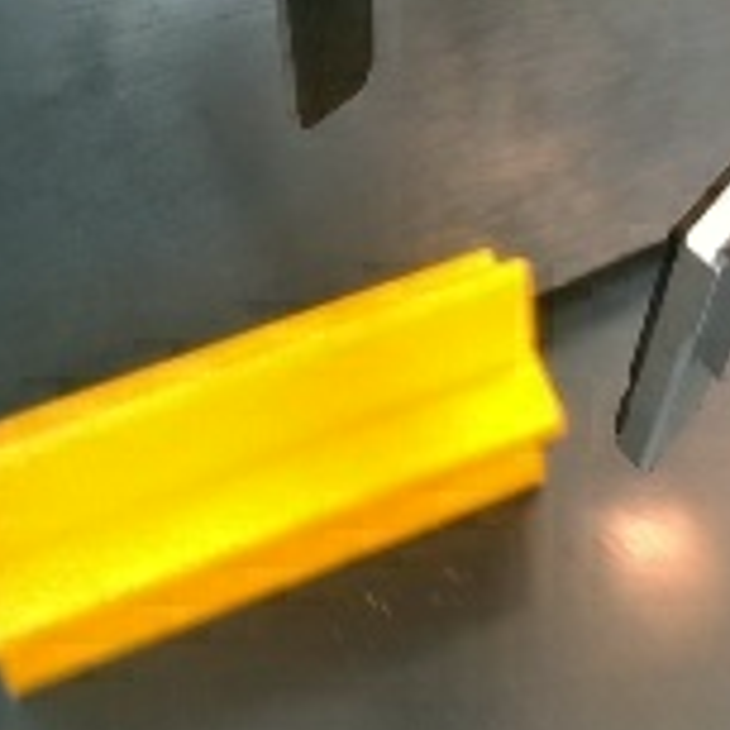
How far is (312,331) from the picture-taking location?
0.612 ft

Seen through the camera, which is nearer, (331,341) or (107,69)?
(331,341)

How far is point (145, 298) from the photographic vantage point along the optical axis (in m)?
0.22

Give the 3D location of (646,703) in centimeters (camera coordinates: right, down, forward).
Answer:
(7.0, 6.3, 17.9)

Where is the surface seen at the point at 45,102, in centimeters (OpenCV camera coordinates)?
(-9.0, -5.6, 22.0)

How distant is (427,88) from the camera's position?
23.5 centimetres

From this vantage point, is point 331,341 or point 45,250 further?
point 45,250

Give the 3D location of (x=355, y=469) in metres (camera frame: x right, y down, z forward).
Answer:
(-0.002, 0.019, 0.185)

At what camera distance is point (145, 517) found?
18.5 cm

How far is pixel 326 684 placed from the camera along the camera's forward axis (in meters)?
0.19

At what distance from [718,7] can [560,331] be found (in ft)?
0.34

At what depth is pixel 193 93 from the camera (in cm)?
22.5

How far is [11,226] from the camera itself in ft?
0.72

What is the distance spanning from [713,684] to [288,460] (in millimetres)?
114

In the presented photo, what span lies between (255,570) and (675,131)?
17.4 centimetres

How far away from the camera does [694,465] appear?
21.2 cm

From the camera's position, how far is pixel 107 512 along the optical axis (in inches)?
7.29

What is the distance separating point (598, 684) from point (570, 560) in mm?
27

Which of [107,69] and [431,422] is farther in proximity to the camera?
[107,69]

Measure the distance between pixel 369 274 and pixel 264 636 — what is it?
0.285 feet

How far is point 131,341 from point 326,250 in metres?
0.06
